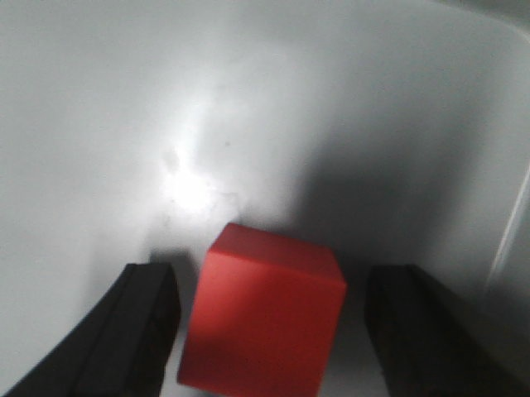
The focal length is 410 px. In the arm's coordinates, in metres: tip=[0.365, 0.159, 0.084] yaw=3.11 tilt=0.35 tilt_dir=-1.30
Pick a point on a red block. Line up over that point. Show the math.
Red block: pixel (271, 289)
Spot straight below the gripper: (266, 289)
Gap right in the image ≈ 0.003 m
Gap up in the image ≈ 0.005 m
Image right, in the arm's axes = (cos(yaw), sin(yaw)) = (cos(3.11), sin(3.11)) = (-1.000, 0.032)
Image up, in the arm's axes = (-sin(yaw), cos(yaw)) = (-0.032, -1.000)
Move = gap right * image right + gap up * image up = 0.003 * (-1.000, 0.032) + 0.005 * (-0.032, -1.000) = (-0.003, -0.005) m
Target = tip + move = (0.365, 0.159) + (-0.003, -0.005) = (0.362, 0.154) m
Length of the move = sqrt((-0.003)^2 + (-0.005)^2) = 0.006 m
Lined up before the move (within 0.02 m)? 0.006 < 0.02, so yes
